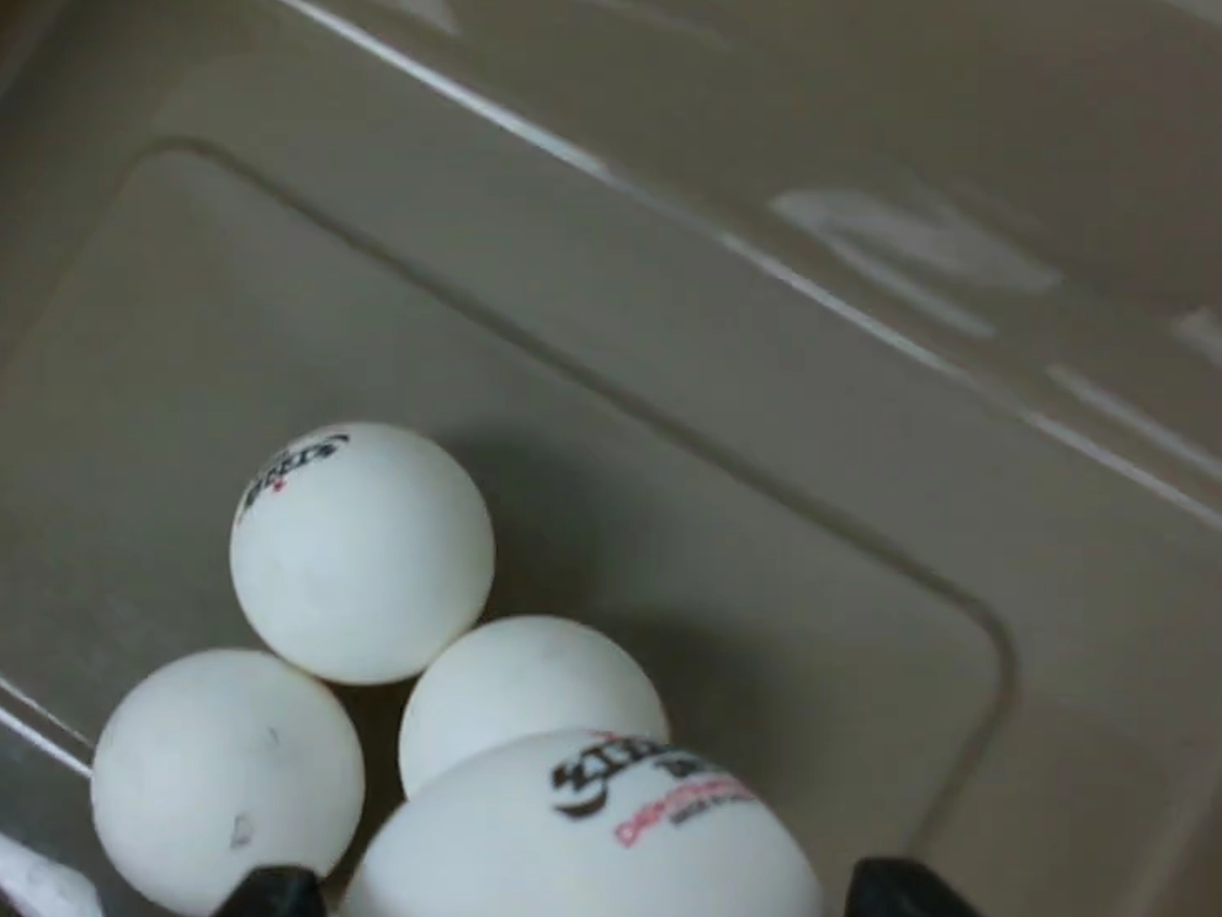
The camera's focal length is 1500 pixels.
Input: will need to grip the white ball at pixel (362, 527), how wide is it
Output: 3.7 cm
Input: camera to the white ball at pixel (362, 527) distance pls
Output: 20.6 cm
